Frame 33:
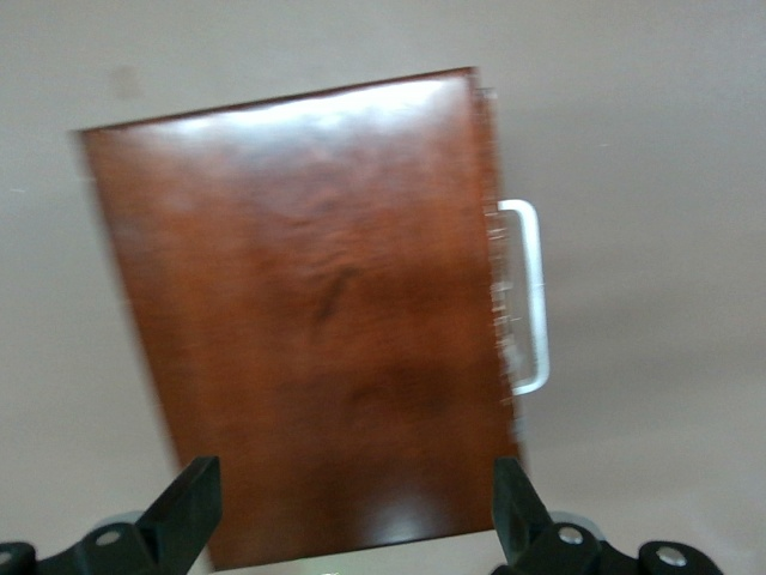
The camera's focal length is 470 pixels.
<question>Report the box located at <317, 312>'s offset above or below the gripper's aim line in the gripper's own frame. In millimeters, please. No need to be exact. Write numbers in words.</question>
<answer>up thirty-five millimetres</answer>
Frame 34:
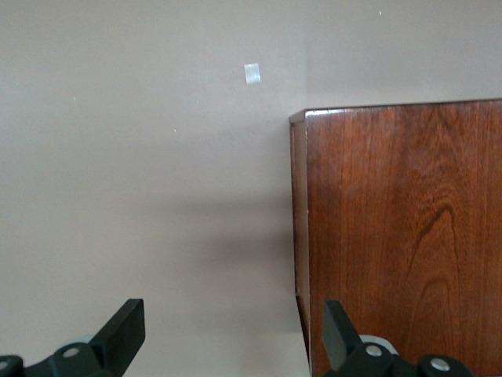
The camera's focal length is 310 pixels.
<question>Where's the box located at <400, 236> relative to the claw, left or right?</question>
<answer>right</answer>
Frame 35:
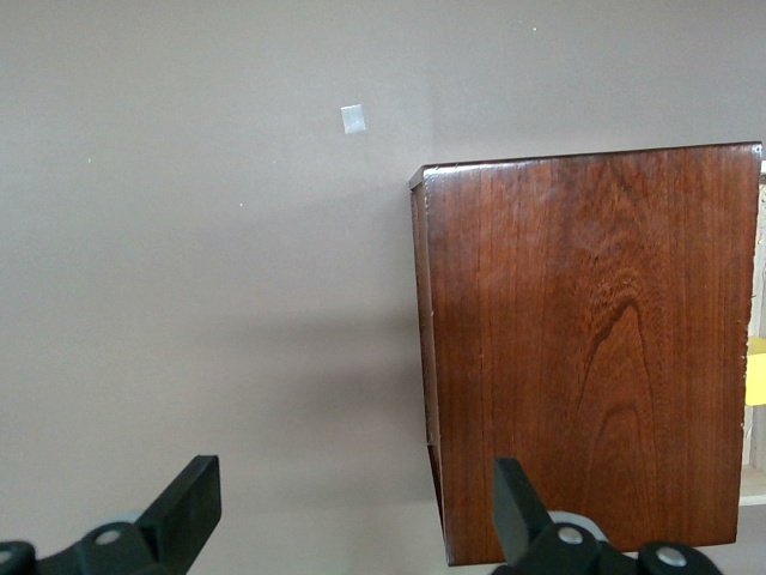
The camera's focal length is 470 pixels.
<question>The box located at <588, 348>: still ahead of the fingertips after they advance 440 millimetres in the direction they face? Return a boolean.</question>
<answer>false</answer>
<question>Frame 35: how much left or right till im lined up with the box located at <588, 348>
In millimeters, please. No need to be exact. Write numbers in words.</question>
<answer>right one hundred seventy-one millimetres</answer>
